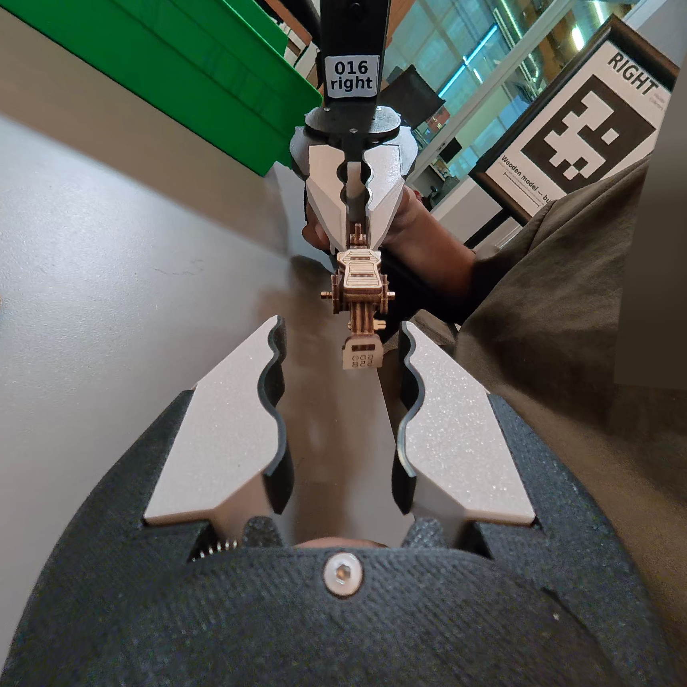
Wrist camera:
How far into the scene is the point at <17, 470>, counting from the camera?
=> 0.102m.
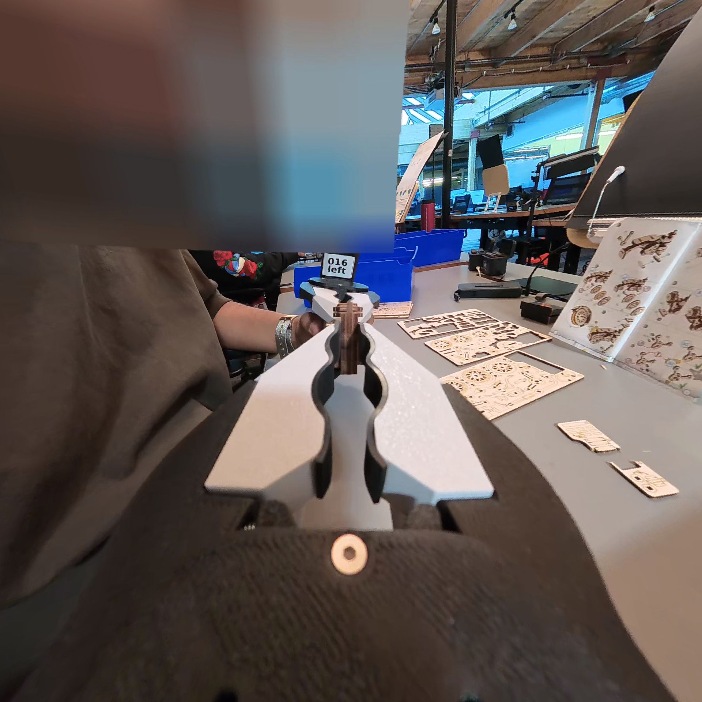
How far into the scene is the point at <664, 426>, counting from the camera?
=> 0.265m.
